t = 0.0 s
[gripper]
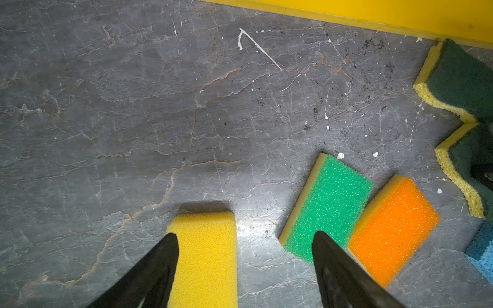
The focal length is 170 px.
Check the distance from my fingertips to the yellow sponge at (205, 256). 104 mm
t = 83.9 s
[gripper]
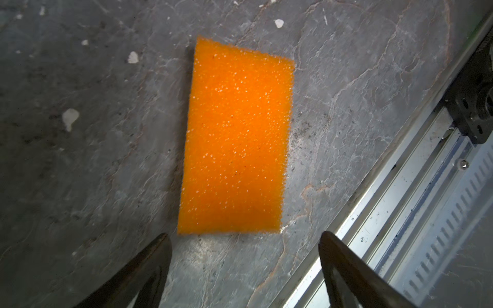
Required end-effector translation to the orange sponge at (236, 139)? left by 5 mm, up by 41 mm, forward by 41 mm
